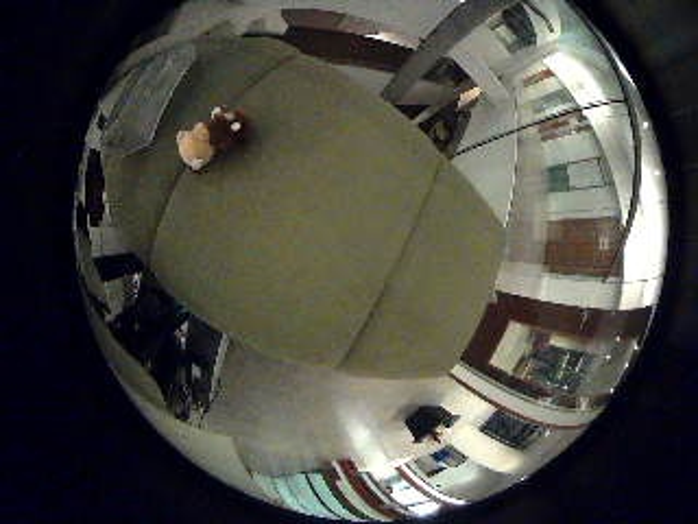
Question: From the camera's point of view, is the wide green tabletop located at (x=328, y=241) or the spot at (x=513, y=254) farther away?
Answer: spot at (x=513, y=254)

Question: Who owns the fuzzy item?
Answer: The photo can't tell.

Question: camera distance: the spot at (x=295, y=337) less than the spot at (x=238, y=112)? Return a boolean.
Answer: False

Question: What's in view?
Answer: A fisheye view shows a plush-looking tan and brown item and a clear, pale object on a wide surface, with a room around it.

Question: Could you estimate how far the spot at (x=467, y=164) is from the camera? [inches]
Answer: 117.5

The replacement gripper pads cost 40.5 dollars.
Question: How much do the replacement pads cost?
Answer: 40.5 dollars

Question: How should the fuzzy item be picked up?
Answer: Gently, around its middle.

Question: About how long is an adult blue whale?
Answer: An adult blue whale is usually about 24 to 30 metres long.

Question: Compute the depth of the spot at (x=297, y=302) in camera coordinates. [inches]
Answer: 12.2

